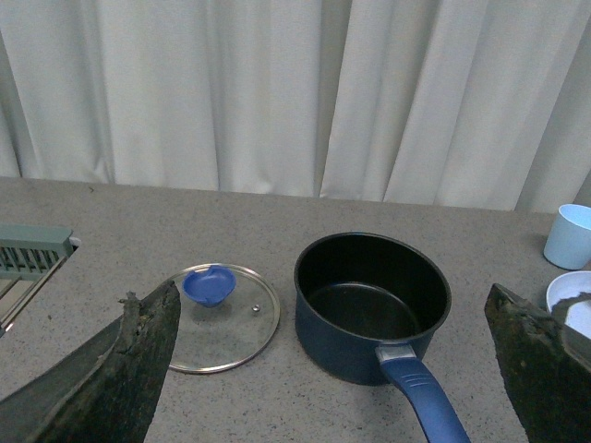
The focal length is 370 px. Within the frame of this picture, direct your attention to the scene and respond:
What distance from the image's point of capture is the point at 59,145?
26.62 inches

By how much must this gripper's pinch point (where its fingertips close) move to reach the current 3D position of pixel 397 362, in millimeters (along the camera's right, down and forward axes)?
(80, 100, 221)

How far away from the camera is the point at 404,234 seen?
63.4cm

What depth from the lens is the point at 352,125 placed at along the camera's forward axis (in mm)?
623

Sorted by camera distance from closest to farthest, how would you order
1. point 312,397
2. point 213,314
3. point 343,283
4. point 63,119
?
1. point 312,397
2. point 213,314
3. point 343,283
4. point 63,119

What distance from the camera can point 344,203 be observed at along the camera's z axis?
0.707 metres

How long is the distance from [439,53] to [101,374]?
24.46 inches

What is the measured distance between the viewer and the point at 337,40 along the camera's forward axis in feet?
1.884

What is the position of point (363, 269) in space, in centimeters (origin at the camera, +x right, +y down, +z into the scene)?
(9.1, 5.5, 49.3)

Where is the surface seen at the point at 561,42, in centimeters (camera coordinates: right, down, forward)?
(40.7, -28.2, 55.7)

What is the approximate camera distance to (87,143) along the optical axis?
0.676 m

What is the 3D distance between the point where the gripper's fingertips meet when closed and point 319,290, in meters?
0.394

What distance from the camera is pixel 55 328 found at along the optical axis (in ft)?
1.407

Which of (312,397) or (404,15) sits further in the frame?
(404,15)

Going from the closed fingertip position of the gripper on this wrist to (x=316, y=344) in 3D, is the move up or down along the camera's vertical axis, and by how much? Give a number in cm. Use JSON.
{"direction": "down", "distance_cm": 10.4}

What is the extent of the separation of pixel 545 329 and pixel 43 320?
512 mm

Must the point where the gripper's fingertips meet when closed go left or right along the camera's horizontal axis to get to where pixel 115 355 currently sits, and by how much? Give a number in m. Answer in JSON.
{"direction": "left", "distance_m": 0.044}

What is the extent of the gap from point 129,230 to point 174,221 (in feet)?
0.238

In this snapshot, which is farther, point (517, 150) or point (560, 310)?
point (517, 150)

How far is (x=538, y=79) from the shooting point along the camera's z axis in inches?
23.04

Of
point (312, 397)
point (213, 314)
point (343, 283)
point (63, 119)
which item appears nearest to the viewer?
point (312, 397)

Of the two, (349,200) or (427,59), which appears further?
(349,200)

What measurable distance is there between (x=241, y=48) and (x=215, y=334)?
1.435 ft

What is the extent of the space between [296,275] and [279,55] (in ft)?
1.191

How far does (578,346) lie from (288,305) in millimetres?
418

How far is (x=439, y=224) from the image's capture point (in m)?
0.667

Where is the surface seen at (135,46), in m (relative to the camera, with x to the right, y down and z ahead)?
(-0.253, -0.286, 0.577)
